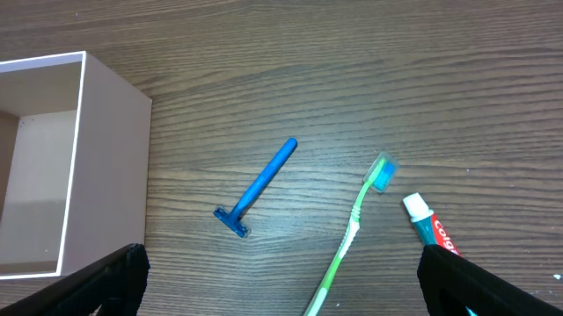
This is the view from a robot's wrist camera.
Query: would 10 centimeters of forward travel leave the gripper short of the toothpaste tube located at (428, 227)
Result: Yes
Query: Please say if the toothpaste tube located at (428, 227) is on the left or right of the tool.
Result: Right
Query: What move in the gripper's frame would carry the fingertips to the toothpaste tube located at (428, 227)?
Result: 13.4 centimeters to the right, then 9.3 centimeters down, then 13.5 centimeters forward
